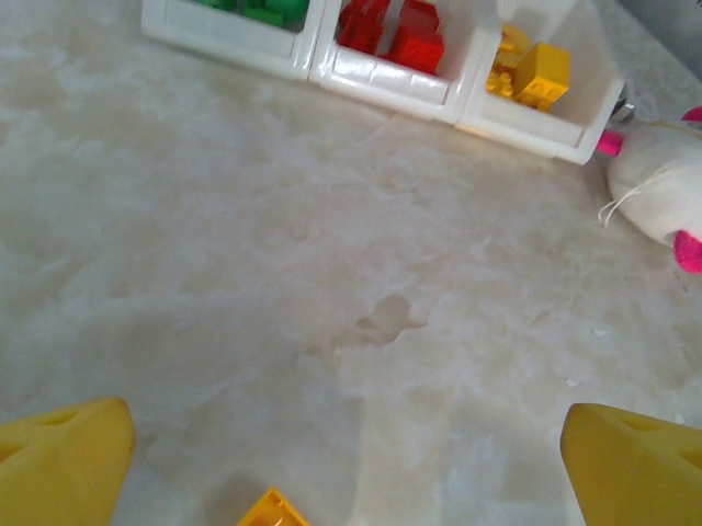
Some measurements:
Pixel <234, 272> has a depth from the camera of 26 centimetres.
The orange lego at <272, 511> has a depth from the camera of 19 centimetres.
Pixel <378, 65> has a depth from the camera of 32 centimetres.
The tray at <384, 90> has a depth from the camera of 33 centimetres.
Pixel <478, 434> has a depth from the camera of 25 centimetres.
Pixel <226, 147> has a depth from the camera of 30 centimetres.
